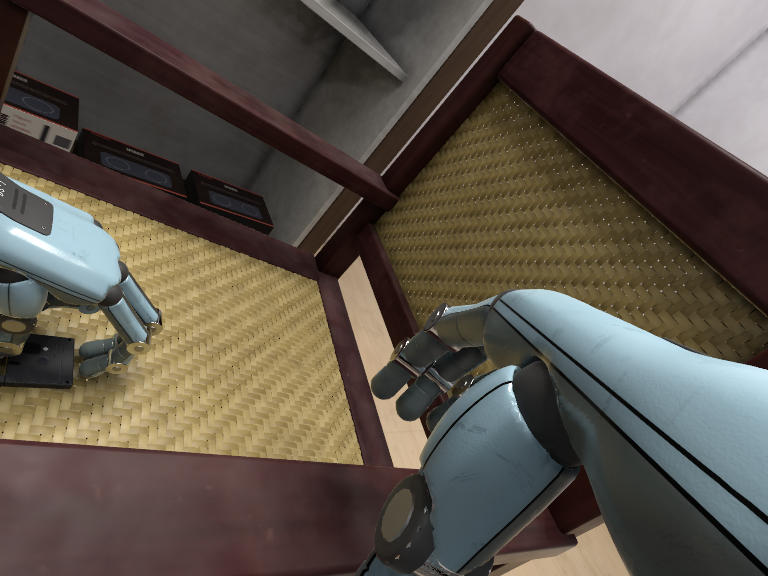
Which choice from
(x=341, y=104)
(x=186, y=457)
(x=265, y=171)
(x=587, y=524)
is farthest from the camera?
(x=265, y=171)

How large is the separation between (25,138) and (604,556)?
196.9 cm

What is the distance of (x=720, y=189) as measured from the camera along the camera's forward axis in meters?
0.352

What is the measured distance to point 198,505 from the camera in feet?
0.618

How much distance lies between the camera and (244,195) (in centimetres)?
117.8

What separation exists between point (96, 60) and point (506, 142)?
1026 millimetres

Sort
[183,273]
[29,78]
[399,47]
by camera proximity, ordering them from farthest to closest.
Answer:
[399,47], [29,78], [183,273]

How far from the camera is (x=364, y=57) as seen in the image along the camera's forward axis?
3.807 ft

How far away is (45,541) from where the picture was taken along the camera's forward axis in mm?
149

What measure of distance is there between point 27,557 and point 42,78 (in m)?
1.259

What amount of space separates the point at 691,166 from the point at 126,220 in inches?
23.10

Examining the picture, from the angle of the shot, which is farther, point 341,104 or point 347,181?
point 341,104

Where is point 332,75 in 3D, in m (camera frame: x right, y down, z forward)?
(-0.143, -0.590, 1.247)

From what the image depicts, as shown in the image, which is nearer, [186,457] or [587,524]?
[186,457]

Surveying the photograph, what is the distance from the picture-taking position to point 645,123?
41.5 centimetres

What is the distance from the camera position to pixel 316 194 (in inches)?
46.80

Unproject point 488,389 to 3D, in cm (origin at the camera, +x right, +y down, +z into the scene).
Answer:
(2.5, 2.4, 10.7)

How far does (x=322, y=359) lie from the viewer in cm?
60.0

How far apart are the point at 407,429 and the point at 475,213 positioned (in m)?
0.949

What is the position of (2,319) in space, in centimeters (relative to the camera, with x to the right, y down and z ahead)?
(-25.4, 2.1, 29.9)

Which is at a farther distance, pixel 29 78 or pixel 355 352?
pixel 29 78

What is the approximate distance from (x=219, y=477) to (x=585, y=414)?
175 mm

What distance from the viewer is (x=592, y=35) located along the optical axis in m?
1.569
